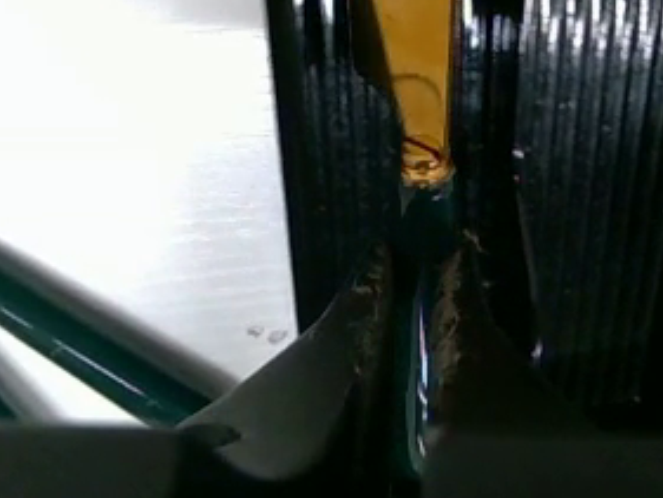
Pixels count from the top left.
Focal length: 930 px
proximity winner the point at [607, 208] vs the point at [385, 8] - The point at [385, 8]
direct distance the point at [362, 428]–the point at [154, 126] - 11.4 cm
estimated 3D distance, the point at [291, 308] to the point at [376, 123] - 5.4 cm
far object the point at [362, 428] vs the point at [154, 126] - The point at [154, 126]
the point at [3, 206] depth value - 19.0 cm
